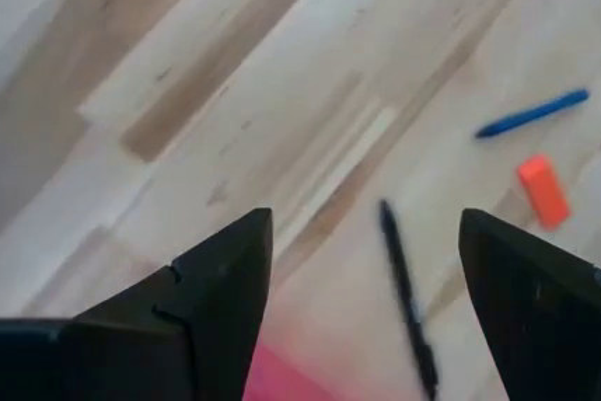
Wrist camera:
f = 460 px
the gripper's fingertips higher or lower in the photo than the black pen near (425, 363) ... higher
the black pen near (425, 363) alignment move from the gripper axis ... 2.0 inches to the right; 7.1 inches down
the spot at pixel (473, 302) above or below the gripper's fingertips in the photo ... below
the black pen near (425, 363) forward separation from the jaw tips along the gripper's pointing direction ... 5.5 inches
